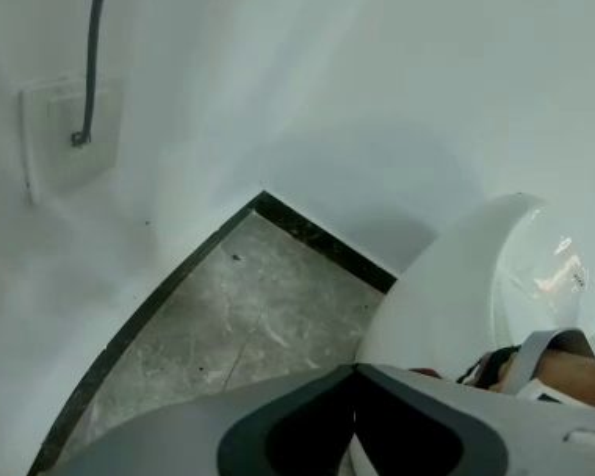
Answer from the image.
**Question:** Does point (437, 124) lie farther from the camera than point (364, 262)? Answer yes or no.
**Answer:** no

**Question:** I want to know how far point (328, 290) is from the camera. I need it in inches. Number only.
**Answer:** 29.9

**Question:** Which sits closer to the camera, point (525, 108) or point (304, 234), in this frame?
**Answer:** point (525, 108)

**Question:** How far back from the lens is point (315, 143)? I need it in inches. Number only.
**Answer:** 26.7

**Question:** how far point (304, 234) from point (525, 108)
I need it in inches. Number only.
**Answer:** 31.8

